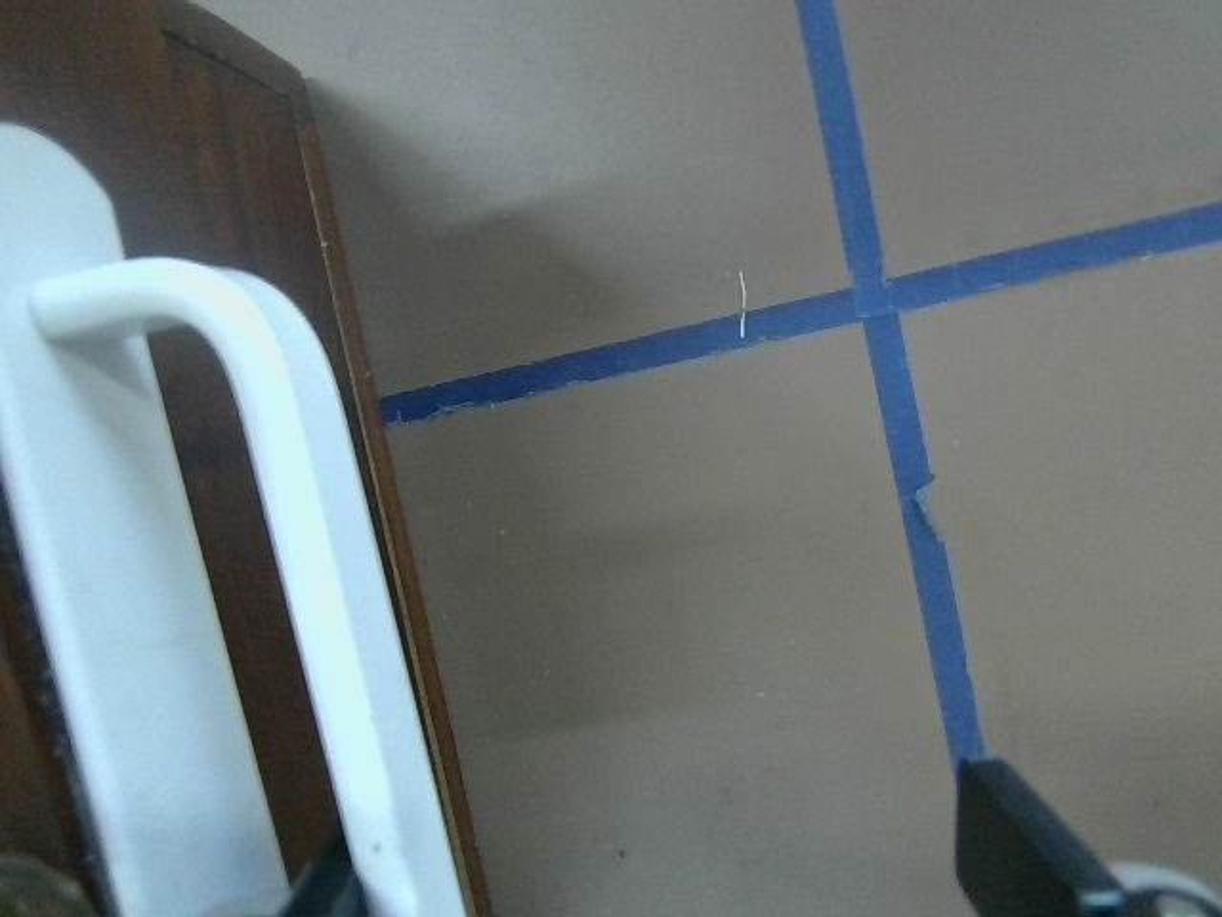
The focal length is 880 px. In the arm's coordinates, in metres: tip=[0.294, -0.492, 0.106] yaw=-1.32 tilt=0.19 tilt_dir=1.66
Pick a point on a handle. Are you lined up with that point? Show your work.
Handle: pixel (285, 574)
Where the gripper would land: (723, 630)
Error right in the picture ~ -0.042 m
Error up in the picture ~ 0.048 m
Picture right, in the arm's axes = (cos(yaw), sin(yaw)) = (cos(-1.32), sin(-1.32)) = (0.248, -0.969)
Picture up, in the arm's axes = (-sin(yaw), cos(yaw)) = (0.969, 0.248)
Move = error right * picture right + error up * picture up = -0.042 * (0.248, -0.969) + 0.048 * (0.969, 0.248) = (0.036, 0.053) m
Target = tip + move = (0.294, -0.492) + (0.036, 0.053) = (0.330, -0.439) m
Distance to move = sqrt(0.036**2 + 0.053**2) = 0.064 m
Lined up (within 0.02 m)? 0.064 >= 0.02, so no
